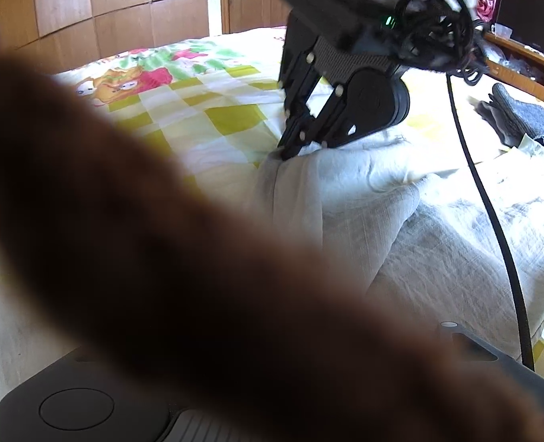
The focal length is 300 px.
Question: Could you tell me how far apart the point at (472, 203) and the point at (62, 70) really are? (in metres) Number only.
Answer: 2.36

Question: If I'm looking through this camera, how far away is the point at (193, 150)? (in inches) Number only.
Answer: 11

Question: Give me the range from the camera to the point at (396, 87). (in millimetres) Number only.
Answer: 169

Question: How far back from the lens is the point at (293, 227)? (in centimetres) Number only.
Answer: 18

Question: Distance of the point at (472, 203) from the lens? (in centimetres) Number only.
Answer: 22

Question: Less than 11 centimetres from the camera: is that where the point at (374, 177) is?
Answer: No

